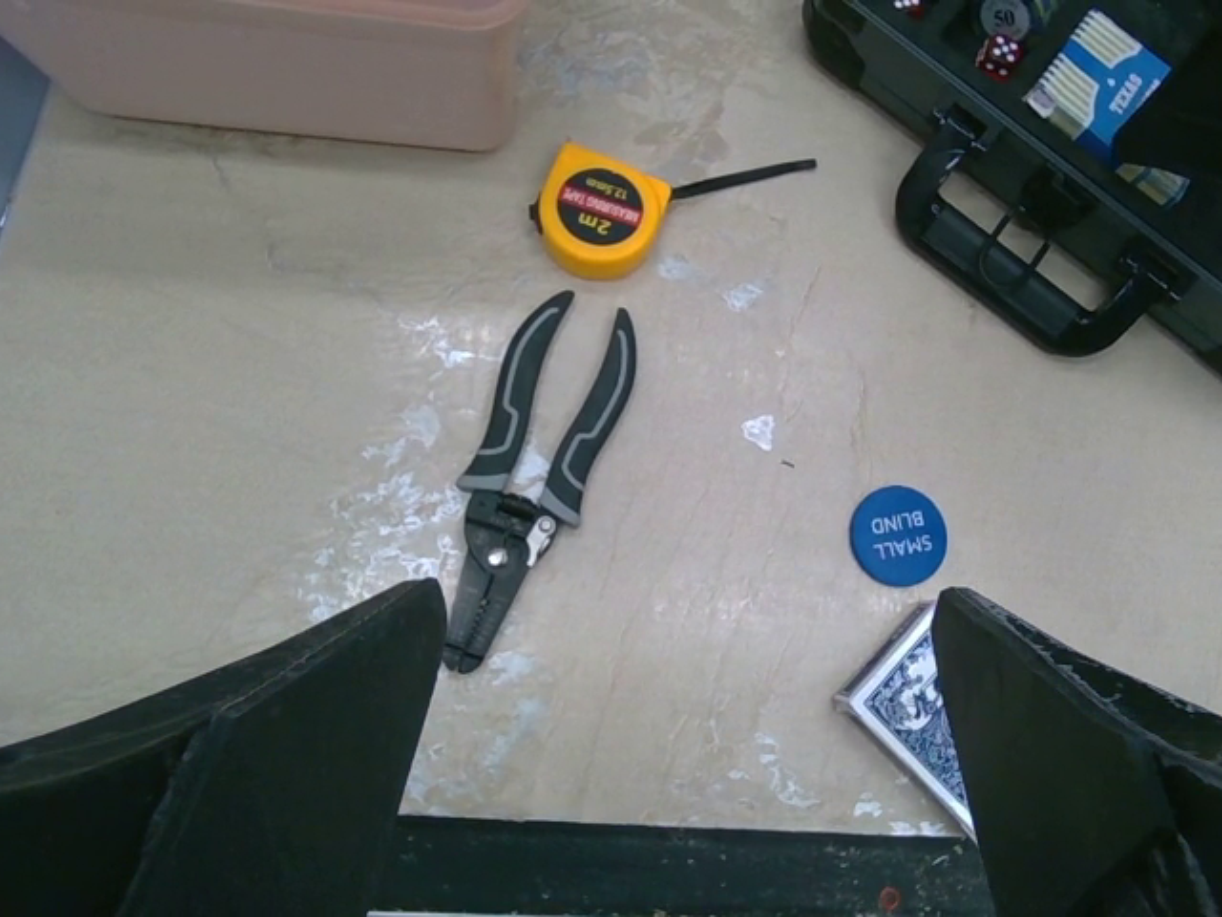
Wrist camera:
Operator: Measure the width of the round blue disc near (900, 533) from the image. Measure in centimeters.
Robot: 4.9 centimetres
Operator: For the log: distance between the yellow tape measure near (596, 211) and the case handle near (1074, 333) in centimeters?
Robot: 24.9 centimetres
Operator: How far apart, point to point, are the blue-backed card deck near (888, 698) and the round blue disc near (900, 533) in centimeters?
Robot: 7.9 centimetres
